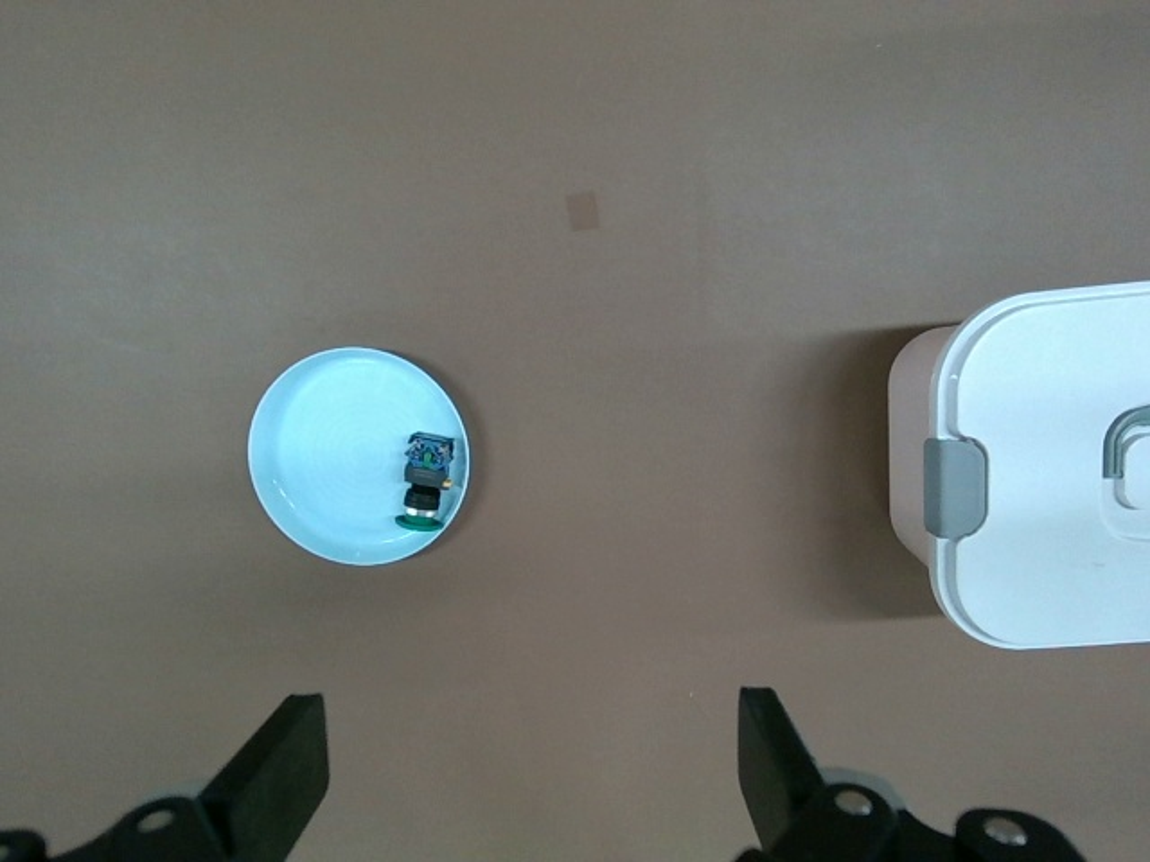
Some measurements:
### The blue plate — how wide is it in reality?
The real width of the blue plate is roughly 18.6 centimetres.

### How much distance separates the camera from the blue plate?
The estimated depth of the blue plate from the camera is 59.4 centimetres.

### What depth would a depth sensor at the camera report for the box?
The z-distance from the camera to the box is 43.9 centimetres.

### Next, the distance between the box near (1043, 466) and the blue plate near (313, 457).
The box and the blue plate sit about 54.5 centimetres from each other.

